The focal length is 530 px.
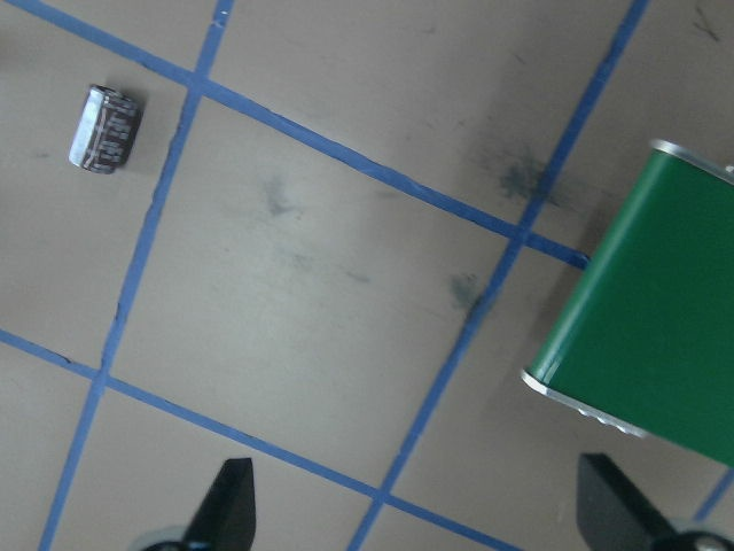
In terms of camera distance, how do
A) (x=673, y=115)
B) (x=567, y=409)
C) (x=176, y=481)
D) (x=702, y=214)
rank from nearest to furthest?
(x=702, y=214) → (x=673, y=115) → (x=567, y=409) → (x=176, y=481)

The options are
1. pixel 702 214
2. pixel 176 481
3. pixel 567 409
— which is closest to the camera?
pixel 702 214

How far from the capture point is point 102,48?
1.161 feet

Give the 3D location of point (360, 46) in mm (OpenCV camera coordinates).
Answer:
(-8, -149, 348)

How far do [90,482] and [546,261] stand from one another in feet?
1.346

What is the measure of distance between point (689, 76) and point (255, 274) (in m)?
0.324

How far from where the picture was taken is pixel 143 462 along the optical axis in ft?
1.430

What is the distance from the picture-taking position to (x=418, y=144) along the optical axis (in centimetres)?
36.2

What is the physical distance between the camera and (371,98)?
35.6 centimetres

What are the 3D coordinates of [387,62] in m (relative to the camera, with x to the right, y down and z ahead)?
(0.010, -0.140, 0.350)

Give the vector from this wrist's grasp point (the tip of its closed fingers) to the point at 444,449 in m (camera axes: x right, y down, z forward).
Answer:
(0.046, 0.081, 0.262)

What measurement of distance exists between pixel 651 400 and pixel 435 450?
0.547 ft

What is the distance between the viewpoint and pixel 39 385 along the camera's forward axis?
16.58 inches

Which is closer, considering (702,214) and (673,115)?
(702,214)

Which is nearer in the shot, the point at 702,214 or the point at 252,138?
the point at 702,214

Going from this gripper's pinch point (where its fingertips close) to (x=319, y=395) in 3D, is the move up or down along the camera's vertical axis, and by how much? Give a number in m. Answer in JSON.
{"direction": "down", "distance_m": 0.036}

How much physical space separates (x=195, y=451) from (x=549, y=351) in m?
0.291

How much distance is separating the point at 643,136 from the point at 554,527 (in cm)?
31.4

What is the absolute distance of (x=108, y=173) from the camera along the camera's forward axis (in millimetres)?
358

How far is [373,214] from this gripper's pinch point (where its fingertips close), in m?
0.238

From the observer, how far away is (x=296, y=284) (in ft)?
1.285

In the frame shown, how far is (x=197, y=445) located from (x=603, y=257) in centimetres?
33.7

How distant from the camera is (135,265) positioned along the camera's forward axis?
0.392 metres

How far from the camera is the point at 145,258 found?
390 millimetres

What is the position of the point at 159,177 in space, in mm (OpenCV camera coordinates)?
(-150, -69, 375)

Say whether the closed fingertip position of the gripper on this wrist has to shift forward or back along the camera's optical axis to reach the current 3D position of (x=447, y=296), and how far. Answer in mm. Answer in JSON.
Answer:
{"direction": "forward", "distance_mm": 228}
